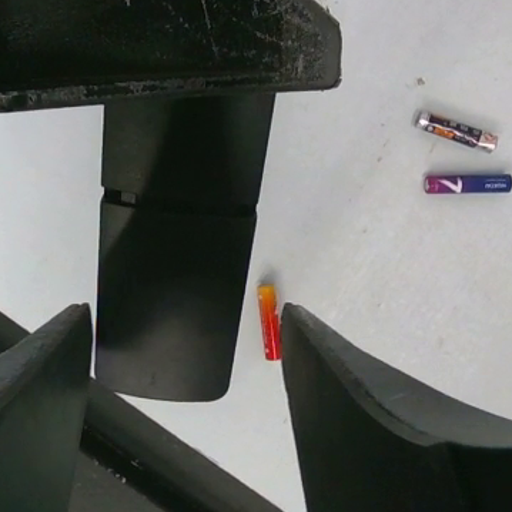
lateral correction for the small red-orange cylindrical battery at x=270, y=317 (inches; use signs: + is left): -1.9
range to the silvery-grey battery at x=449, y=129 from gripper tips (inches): 8.8
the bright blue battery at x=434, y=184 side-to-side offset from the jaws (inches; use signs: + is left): -5.3
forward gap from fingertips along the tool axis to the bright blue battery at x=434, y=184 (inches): 5.5
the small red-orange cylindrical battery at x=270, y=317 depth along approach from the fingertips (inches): 3.6
